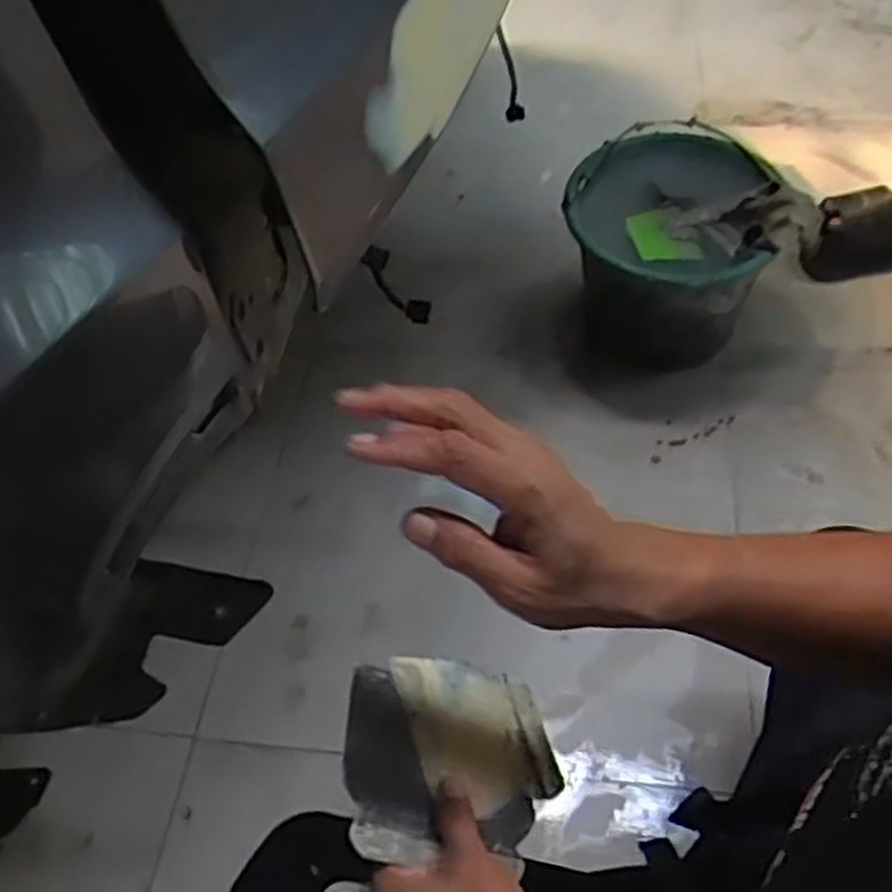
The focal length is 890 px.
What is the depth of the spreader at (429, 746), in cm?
52.8
